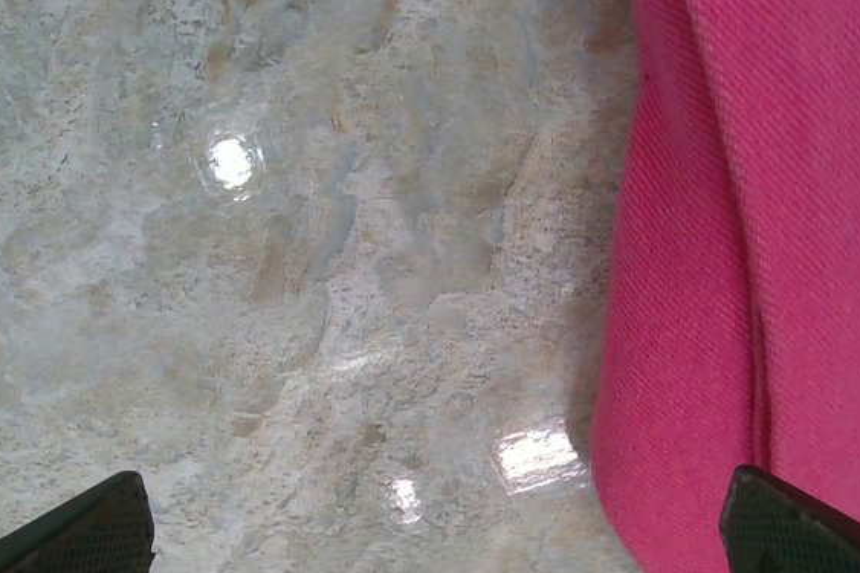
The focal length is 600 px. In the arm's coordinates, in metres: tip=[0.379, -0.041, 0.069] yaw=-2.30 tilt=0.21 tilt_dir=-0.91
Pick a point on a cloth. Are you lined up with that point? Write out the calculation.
Cloth: at (763, 318)
Spot straight below the gripper: (427, 362)
Offset right in the picture ≈ 0.078 m
Offset up in the picture ≈ 0.015 m
Picture right, in the arm's axes = (cos(yaw), sin(yaw)) = (cos(-2.30), sin(-2.30)) = (-0.666, -0.746)
Picture up, in the arm's axes = (-sin(yaw), cos(yaw)) = (0.746, -0.666)
Move = offset right × picture right + offset up × picture up = 0.078 × (-0.666, -0.746) + 0.015 × (0.746, -0.666) = (-0.041, -0.068) m
New position = tip + move = (0.379, -0.041) + (-0.041, -0.068) = (0.338, -0.109) m
Distance to move = √((-0.041)² + (-0.068)²) = 0.079 m
Lined up (within 0.02 m)? 0.079 ≥ 0.02, so no
